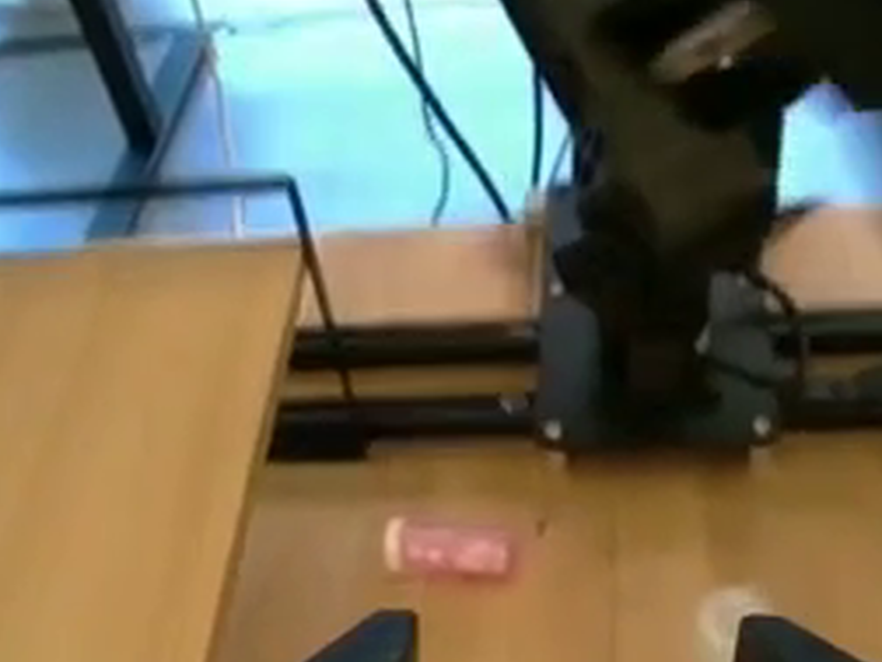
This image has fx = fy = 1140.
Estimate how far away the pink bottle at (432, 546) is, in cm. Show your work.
Actual size ≈ 6.7 cm
Endpoints: (382, 543), (511, 551)
Size in pixels = √((511 − 382)² + (551 − 543)²) = 129 px
Depth = focal length × actual size / size in pixels = 1140 × 6.7 / 129 = 59.2 cm
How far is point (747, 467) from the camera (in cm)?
59.2
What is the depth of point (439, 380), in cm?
64.8
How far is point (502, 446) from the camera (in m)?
0.62
